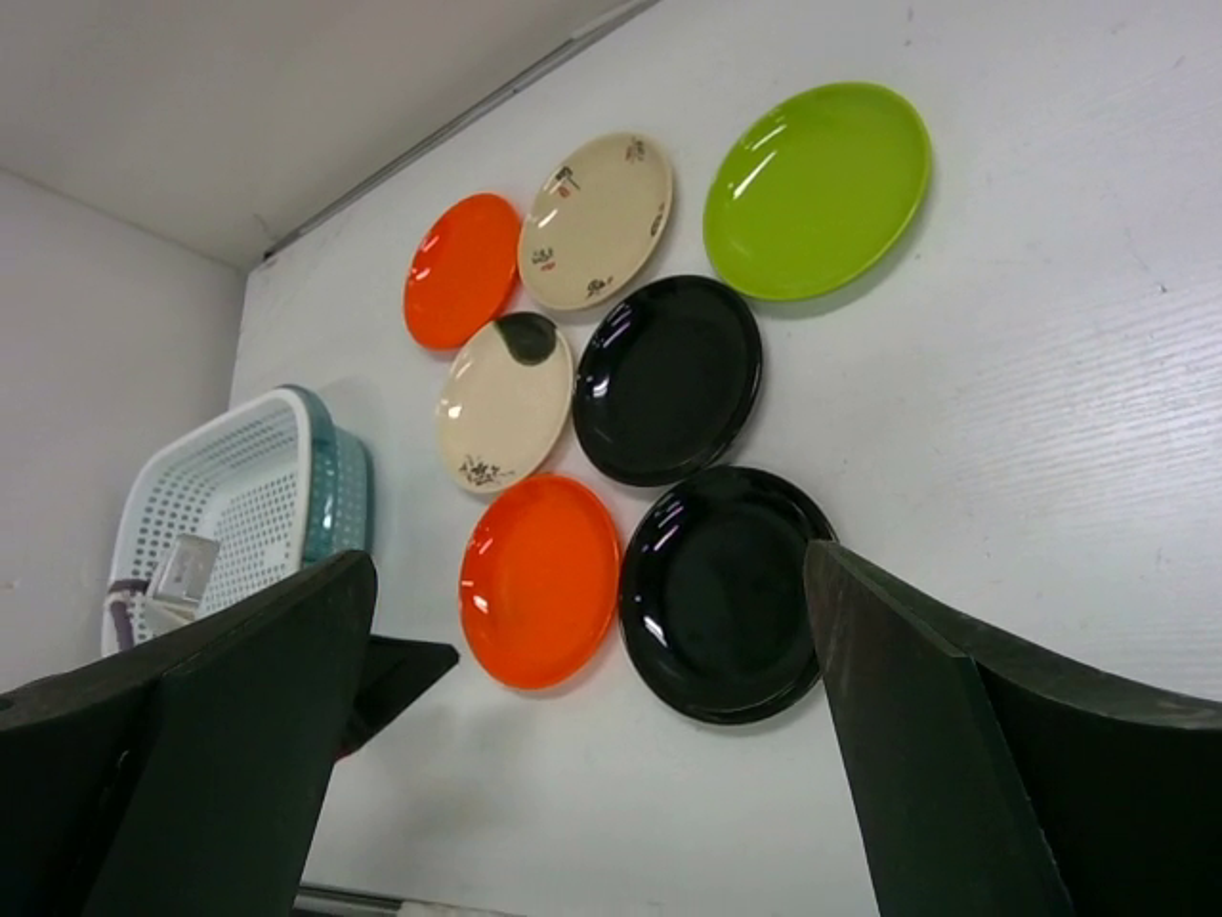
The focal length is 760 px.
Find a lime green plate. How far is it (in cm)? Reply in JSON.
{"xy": [821, 186], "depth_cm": 48.2}
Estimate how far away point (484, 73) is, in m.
0.735
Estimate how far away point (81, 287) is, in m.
0.864
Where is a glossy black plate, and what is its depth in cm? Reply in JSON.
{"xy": [673, 362], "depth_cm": 51.6}
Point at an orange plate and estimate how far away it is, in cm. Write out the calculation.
Pixel: (541, 564)
Edge pixels: (532, 689), (546, 474)
Span in pixels = sqrt((546 - 532)^2 + (689 - 474)^2) = 215 px
Physical span: about 15.1 cm
Distance = focal length * physical span / span in pixels = 760 * 15.1 / 215 = 53.4 cm
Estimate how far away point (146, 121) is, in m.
0.774
